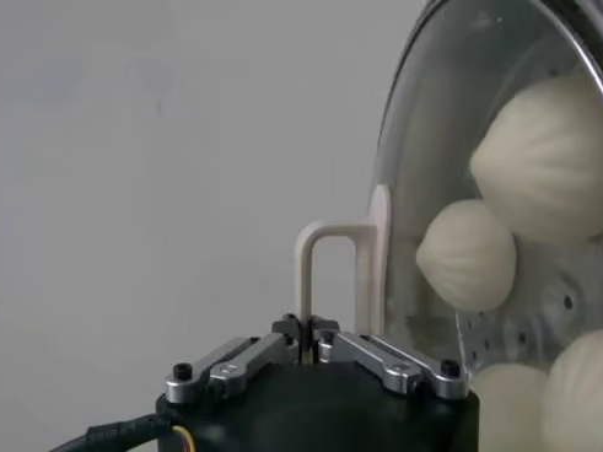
The actual distance between the spot at pixel (31, 113) and the spot at pixel (386, 55) is close to 16.8 in.
The distance from the camera to the spot at pixel (253, 262) is 20.3 in.
The distance from the camera to the spot at pixel (105, 296) is 19.8 in.
